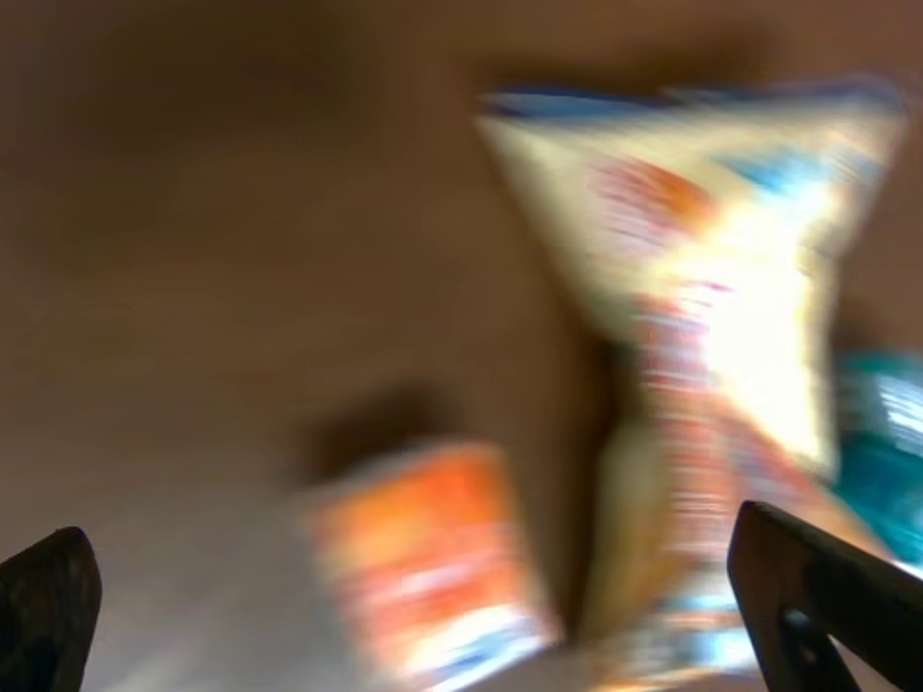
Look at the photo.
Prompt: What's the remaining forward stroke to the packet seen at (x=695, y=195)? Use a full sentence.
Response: The gripper's remaining advance to be level with the packet seen at (x=695, y=195) is 148 millimetres.

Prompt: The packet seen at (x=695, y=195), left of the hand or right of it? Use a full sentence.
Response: To line up with the packet seen at (x=695, y=195), the gripper must shift right.

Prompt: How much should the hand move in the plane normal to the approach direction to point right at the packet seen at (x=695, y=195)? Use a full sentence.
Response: The alignment correction needed for the packet seen at (x=695, y=195) in gripper coordinates is 104 millimetres to the right and 28 millimetres up.

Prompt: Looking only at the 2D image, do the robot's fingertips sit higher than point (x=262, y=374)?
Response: No.

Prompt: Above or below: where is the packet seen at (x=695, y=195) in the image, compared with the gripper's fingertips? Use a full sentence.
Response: In the image, the packet seen at (x=695, y=195) is above the gripper's fingertips.

